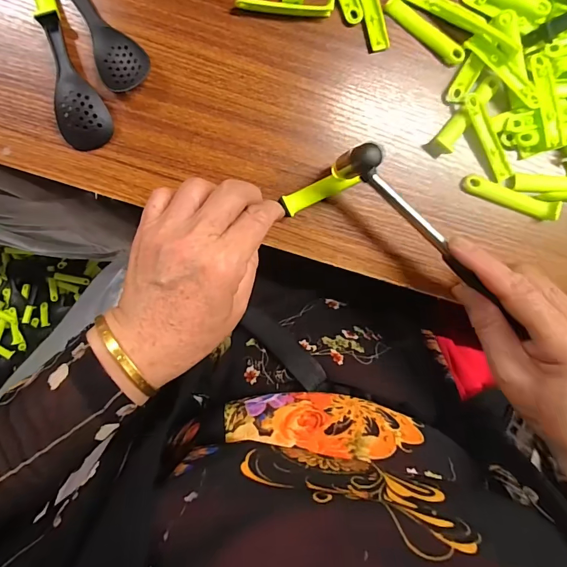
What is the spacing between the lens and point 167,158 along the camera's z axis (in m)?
0.300

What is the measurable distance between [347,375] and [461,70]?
0.885 feet

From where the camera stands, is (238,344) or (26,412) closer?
(26,412)

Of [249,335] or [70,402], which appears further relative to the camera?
[249,335]

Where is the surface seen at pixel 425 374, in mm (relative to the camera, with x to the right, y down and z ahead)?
(130, 82, 397)

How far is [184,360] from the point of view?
258 mm

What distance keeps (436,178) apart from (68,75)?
30.8cm

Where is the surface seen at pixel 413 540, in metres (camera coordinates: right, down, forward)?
(0.056, 0.111, 0.198)

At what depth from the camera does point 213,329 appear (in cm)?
25.7

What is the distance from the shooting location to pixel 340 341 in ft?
1.209

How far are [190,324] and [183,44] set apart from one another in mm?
222

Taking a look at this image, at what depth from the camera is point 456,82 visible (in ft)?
1.029

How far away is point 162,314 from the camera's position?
24.6 centimetres

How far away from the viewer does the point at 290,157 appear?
1.018ft

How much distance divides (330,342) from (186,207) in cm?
18.3

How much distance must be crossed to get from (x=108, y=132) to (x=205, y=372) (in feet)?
0.721

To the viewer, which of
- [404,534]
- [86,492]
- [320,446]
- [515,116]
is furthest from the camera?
[515,116]

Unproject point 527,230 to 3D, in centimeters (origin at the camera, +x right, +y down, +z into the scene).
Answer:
(20.4, -4.8, 34.7)

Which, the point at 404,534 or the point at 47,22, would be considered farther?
the point at 47,22

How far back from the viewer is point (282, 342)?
0.359 metres

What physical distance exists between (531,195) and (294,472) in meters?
0.281

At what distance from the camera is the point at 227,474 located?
0.712 feet

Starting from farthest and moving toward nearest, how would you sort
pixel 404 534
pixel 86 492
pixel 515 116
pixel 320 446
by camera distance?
pixel 515 116
pixel 320 446
pixel 86 492
pixel 404 534
